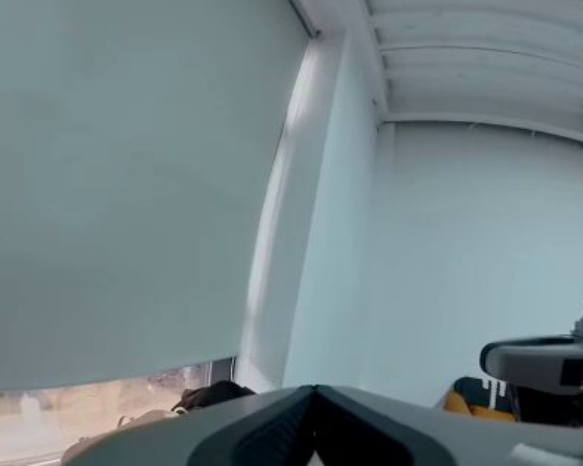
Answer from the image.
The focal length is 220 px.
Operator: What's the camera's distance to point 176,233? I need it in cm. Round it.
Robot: 59
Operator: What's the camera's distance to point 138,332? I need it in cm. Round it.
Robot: 47
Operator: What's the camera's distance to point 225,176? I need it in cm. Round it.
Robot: 75
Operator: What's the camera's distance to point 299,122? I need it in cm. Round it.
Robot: 103
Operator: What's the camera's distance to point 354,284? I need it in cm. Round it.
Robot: 138
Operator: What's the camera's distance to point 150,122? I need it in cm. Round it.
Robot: 52
